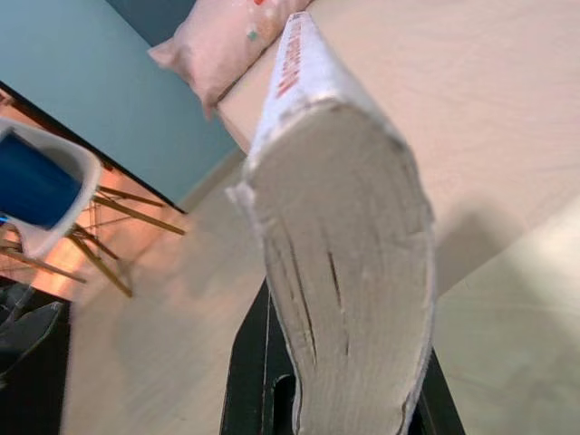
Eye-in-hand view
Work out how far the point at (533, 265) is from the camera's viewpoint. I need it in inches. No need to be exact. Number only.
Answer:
10
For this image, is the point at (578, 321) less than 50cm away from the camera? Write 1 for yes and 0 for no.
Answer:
1
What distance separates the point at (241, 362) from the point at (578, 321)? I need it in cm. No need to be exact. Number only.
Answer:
25
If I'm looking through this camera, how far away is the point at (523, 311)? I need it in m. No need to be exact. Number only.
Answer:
0.25
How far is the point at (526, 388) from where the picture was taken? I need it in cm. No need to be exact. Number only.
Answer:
23
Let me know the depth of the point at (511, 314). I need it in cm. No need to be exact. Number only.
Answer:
25
